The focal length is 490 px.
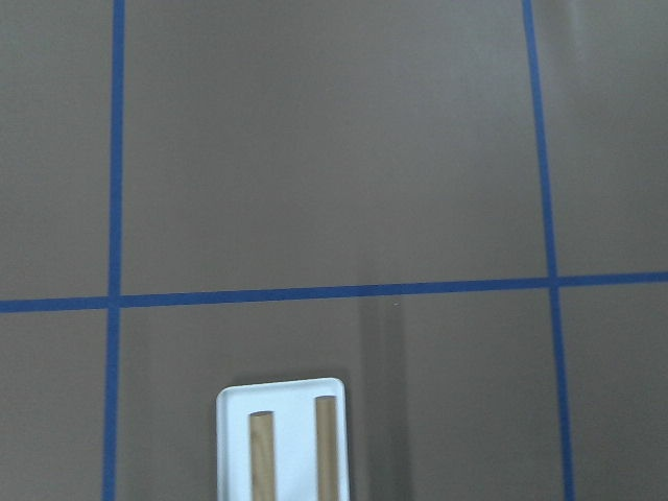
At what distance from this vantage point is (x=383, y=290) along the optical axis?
1.448 feet

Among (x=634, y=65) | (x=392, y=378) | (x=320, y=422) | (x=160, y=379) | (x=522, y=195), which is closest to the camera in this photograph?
(x=320, y=422)

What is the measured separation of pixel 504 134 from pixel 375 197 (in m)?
0.15

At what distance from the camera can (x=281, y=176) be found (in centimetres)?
44.0

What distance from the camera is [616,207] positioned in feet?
1.60

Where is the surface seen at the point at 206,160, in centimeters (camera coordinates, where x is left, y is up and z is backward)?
(11.4, 8.3, -43.1)

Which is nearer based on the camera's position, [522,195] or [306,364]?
[306,364]

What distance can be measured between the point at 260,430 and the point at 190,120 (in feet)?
0.93

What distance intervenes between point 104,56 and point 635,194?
1.728ft

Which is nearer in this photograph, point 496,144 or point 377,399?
point 377,399

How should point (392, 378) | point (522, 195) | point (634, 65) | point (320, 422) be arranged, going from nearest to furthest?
point (320, 422) → point (392, 378) → point (522, 195) → point (634, 65)

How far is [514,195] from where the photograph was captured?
47.3 cm

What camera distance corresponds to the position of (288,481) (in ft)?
1.33

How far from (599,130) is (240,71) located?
0.36m

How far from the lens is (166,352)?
0.41 m

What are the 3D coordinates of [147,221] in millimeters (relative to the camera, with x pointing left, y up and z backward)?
(161, 27, -417)

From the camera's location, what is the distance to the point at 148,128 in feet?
1.40

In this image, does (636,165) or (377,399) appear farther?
(636,165)

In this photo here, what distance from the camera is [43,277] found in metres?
0.40

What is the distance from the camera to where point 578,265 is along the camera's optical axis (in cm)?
47.4

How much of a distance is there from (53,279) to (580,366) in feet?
1.57

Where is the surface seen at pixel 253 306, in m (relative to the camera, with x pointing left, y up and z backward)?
(0.071, -0.046, -0.422)

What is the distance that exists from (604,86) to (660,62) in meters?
0.08
